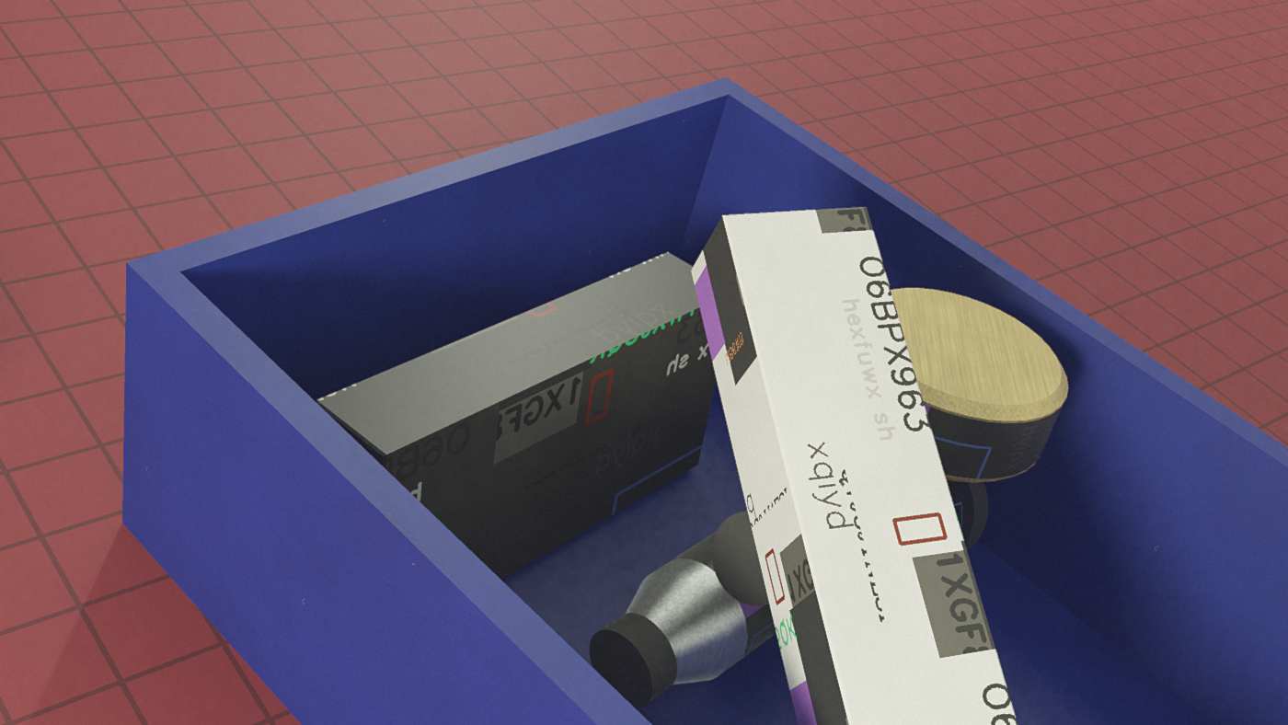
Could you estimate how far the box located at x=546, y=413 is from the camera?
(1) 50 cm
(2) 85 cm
(1)
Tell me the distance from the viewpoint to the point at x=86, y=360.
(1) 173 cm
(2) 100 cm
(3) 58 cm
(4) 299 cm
(3)
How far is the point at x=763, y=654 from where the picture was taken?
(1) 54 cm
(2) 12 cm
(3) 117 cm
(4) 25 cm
(1)
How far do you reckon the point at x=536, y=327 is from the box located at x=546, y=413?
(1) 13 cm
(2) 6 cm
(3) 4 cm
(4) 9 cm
(3)
